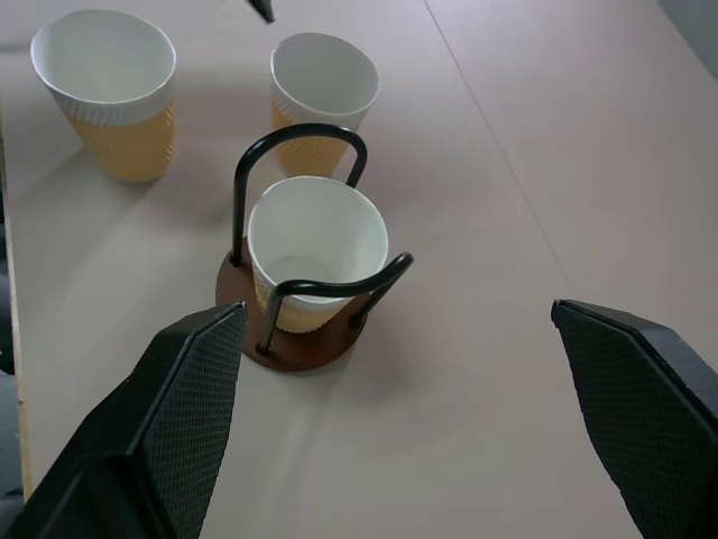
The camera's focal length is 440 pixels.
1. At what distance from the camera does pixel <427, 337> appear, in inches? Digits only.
12.6
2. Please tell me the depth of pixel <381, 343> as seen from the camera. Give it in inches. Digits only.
12.0
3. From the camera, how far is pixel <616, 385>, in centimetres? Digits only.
7.8
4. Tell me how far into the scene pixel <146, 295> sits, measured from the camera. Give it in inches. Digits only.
11.1
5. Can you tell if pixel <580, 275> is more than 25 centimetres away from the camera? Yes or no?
Yes.
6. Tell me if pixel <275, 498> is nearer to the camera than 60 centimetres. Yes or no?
Yes.
